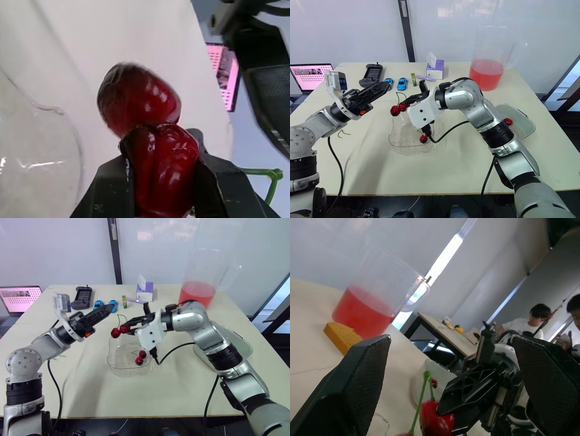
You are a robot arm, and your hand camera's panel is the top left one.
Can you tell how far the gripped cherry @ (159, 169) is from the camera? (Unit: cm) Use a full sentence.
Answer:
The depth of the gripped cherry @ (159, 169) is 8.7 centimeters.
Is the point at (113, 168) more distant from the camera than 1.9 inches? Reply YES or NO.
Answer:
YES
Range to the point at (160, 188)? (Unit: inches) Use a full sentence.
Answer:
The camera sees the point at (160, 188) at a depth of 3.4 inches.
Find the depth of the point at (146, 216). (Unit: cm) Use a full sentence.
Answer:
The estimated depth of the point at (146, 216) from the camera is 8.7 centimeters.
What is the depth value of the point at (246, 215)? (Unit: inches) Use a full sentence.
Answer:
The camera sees the point at (246, 215) at a depth of 2.6 inches.
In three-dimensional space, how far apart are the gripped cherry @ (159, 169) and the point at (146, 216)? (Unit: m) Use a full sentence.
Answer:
The gripped cherry @ (159, 169) and the point at (146, 216) are 0.013 meters apart.
